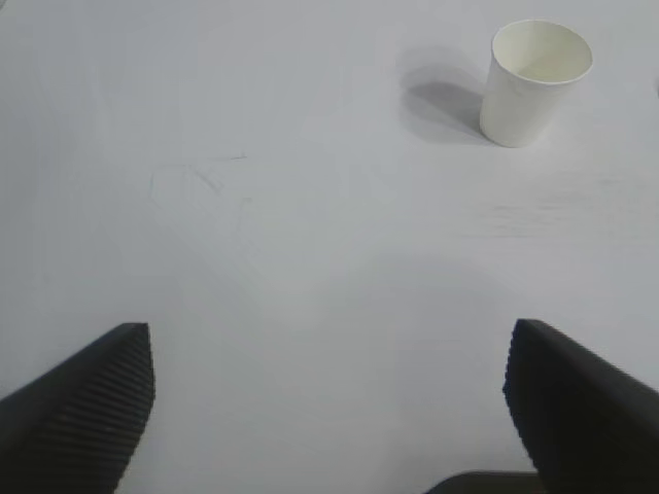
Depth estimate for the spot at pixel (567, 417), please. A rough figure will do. Around 10 centimetres.
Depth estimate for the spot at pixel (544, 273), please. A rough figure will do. Around 38 centimetres.
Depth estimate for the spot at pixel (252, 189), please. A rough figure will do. Around 42 centimetres.
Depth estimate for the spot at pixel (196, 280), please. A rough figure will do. Around 38 centimetres.
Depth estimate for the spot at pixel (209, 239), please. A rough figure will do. Around 39 centimetres.
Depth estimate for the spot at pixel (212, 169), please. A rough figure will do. Around 43 centimetres.
